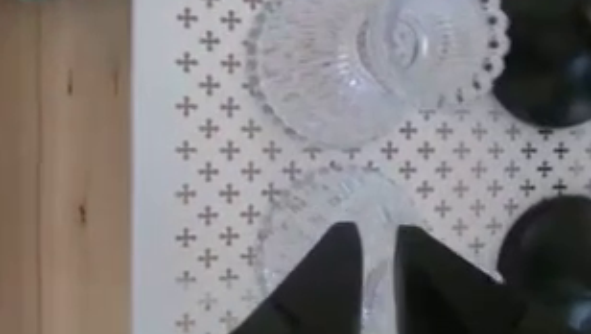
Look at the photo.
1. Let me know the depth of pixel x=135, y=256.
23.1 cm.
2. depth from camera for pixel x=321, y=116
23.9 cm.
3. How far from pixel x=321, y=116 is pixel x=135, y=256?
8.6 cm.
4. Say how far pixel x=18, y=310 is from pixel x=116, y=229.
7.0 cm.
